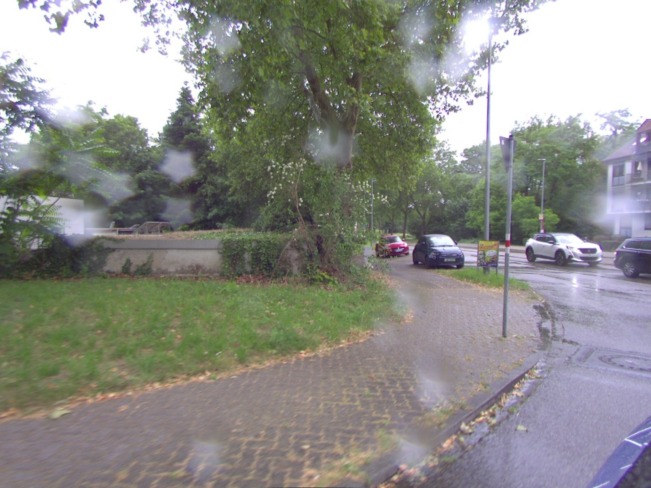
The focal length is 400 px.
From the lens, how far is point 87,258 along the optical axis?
9567 millimetres

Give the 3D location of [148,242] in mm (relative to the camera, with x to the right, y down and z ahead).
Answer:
(-4274, -25, 9619)

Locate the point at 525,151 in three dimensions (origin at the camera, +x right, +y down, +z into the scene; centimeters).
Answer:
(2495, -1115, 5125)

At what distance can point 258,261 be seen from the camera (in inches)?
381

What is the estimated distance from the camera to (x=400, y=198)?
72919 millimetres

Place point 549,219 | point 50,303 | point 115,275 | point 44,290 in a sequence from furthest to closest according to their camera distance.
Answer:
point 549,219 → point 115,275 → point 44,290 → point 50,303

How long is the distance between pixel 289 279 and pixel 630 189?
4645 centimetres

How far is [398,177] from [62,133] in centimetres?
2233

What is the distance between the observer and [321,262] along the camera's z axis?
32.4ft

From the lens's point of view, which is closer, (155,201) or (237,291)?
(237,291)

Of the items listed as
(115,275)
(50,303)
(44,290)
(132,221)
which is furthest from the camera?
(132,221)

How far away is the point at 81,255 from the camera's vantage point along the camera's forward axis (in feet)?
31.1

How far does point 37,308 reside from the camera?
18.1 ft

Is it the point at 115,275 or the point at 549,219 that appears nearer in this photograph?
the point at 115,275

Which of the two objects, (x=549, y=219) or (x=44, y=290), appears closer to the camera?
(x=44, y=290)

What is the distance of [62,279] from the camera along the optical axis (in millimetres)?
8988

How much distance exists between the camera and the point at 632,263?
1526 cm

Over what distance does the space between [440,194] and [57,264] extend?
63.1m

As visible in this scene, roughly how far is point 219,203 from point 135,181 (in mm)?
8270

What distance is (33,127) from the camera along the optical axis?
9636mm

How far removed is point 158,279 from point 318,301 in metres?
3.81

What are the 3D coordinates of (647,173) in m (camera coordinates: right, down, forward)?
(32.23, -6.85, 41.52)

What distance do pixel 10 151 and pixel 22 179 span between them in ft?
2.50
